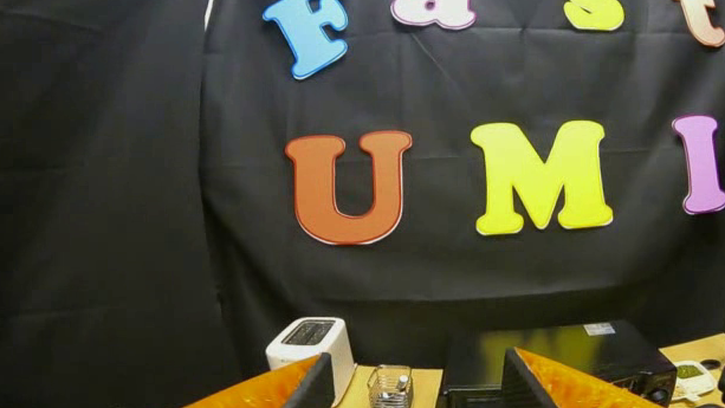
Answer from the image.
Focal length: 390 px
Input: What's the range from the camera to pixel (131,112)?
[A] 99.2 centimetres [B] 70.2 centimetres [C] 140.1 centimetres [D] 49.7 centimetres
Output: B
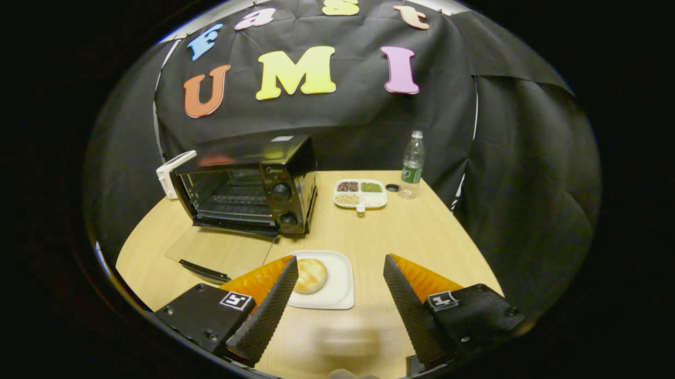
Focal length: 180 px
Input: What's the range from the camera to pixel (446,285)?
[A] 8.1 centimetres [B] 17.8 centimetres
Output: A
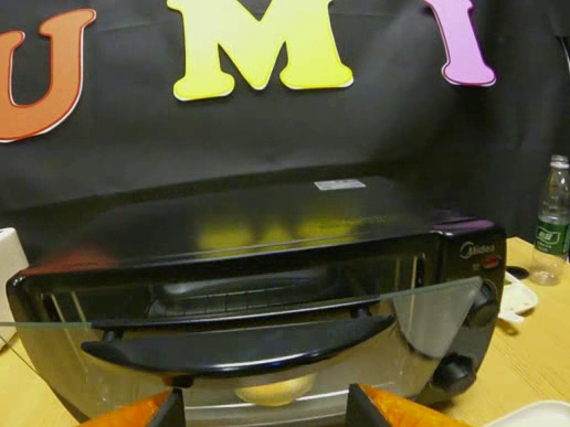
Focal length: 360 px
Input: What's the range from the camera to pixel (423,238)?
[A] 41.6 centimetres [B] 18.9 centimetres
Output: B
